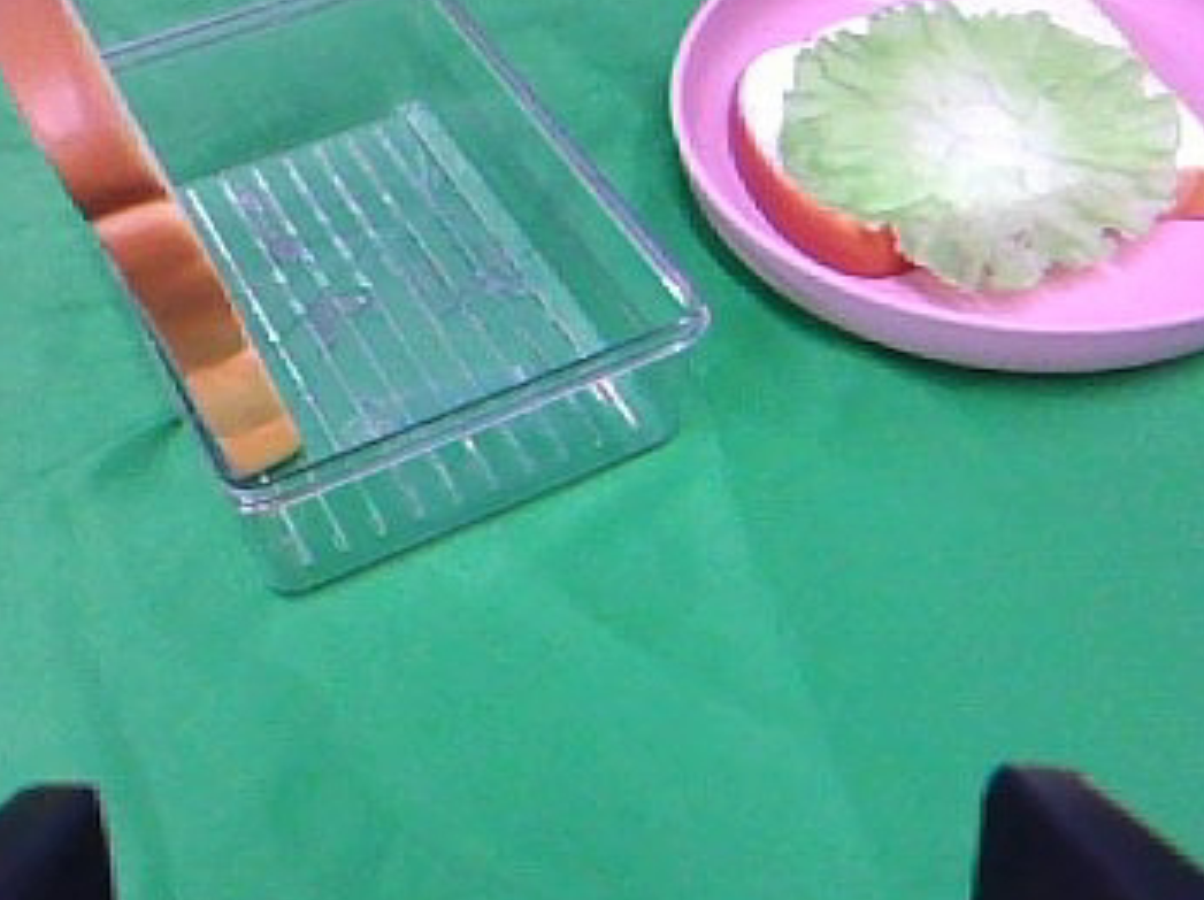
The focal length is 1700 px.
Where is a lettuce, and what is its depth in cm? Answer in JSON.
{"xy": [998, 136], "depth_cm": 51.0}
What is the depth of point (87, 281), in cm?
52.7
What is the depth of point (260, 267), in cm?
52.6
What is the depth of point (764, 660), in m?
0.425
